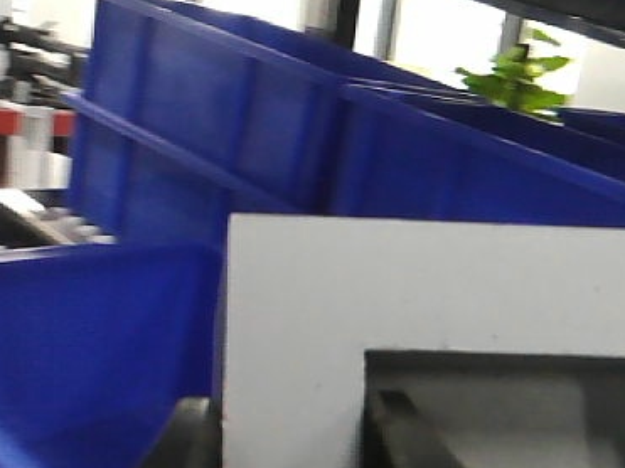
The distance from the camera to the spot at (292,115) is 92.3cm.
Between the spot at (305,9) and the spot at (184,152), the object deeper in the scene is the spot at (305,9).
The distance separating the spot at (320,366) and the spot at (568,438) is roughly 4.1cm.
